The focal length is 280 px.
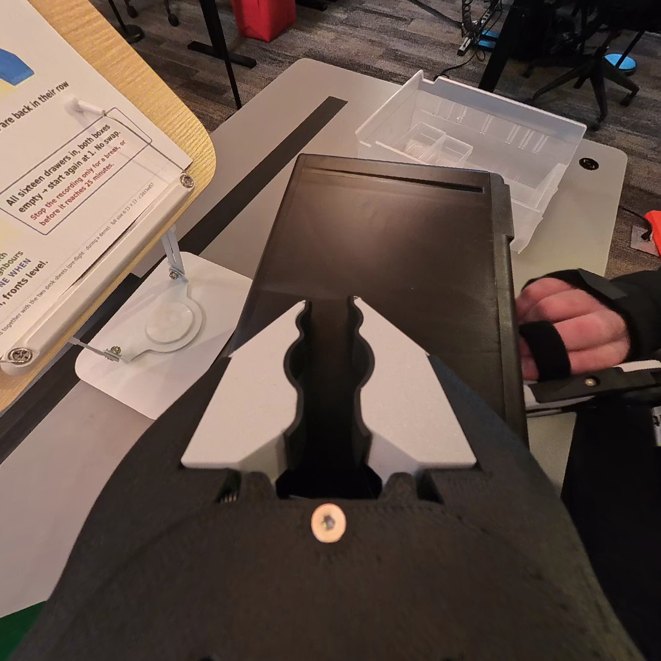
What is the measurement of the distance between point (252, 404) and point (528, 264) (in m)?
0.507

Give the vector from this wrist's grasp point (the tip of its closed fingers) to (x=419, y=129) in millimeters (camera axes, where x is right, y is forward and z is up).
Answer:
(168, 374, 365)

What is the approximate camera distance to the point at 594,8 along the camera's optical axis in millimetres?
1462

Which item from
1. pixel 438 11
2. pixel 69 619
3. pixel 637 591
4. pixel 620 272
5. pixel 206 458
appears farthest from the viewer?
pixel 438 11

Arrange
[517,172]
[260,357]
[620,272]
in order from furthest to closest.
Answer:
[620,272] > [517,172] > [260,357]

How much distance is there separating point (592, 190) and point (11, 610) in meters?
0.973

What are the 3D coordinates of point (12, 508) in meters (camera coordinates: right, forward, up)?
(-0.349, 0.304, -0.195)

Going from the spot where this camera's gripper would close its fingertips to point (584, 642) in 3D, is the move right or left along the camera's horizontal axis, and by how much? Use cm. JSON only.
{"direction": "right", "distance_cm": 3.4}

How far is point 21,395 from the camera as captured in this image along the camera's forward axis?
354 millimetres

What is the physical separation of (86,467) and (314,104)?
761 mm

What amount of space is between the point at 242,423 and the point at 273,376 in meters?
0.018

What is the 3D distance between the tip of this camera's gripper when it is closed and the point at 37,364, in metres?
0.225

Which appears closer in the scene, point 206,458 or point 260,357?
point 206,458

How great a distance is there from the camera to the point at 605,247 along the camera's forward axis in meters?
0.450

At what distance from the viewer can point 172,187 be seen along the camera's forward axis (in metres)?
0.253

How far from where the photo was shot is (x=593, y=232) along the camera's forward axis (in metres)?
0.462

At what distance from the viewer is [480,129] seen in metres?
0.486

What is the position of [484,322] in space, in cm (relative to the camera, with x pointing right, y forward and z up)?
(8.8, 15.8, 0.5)

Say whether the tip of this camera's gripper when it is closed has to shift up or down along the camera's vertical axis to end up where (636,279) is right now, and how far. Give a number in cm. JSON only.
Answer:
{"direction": "up", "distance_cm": 3.0}

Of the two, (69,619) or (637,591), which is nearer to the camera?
(69,619)

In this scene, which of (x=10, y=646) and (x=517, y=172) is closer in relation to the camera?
(x=10, y=646)

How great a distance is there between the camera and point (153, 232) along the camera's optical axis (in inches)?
9.80

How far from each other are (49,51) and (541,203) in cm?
58.3

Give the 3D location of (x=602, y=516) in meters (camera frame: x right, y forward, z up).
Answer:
(0.303, 0.309, -0.207)

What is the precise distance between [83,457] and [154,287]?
0.760 feet

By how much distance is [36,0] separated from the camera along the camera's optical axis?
21.2 cm

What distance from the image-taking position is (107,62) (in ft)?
0.784
